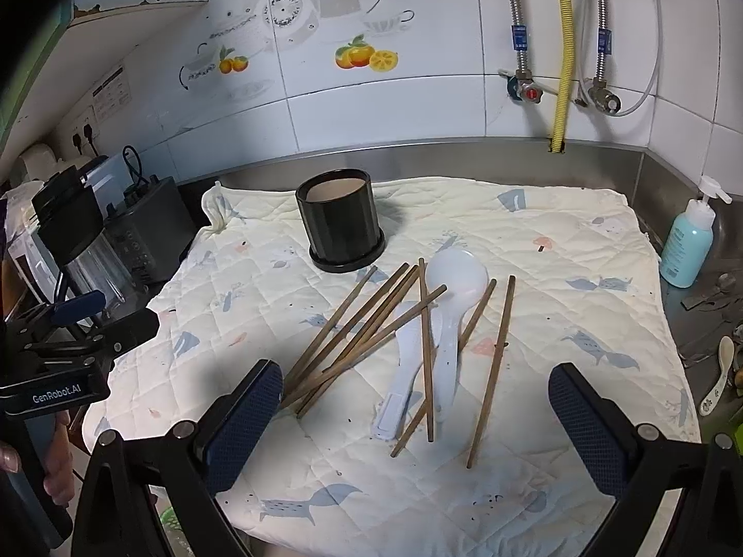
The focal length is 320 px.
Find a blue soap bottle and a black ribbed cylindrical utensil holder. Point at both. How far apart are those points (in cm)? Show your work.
Blue soap bottle: at (679, 259), depth ~ 31.9 cm
Black ribbed cylindrical utensil holder: at (336, 201), depth ~ 36.4 cm
Offset across the image ~ 46.3 cm
Depth offset = 36.4 - 31.9 = 4.5 cm
Straight-line distance = sqrt(offset across the image**2 + depth offset**2) = sqrt(46.3**2 + 4.5**2) = 46.5 cm
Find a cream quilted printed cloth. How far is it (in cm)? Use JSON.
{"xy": [322, 490], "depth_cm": 20.8}
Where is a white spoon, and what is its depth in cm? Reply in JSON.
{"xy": [456, 269], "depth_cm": 40.1}
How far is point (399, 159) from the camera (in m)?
0.498
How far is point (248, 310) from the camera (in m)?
0.383
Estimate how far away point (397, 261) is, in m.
0.433
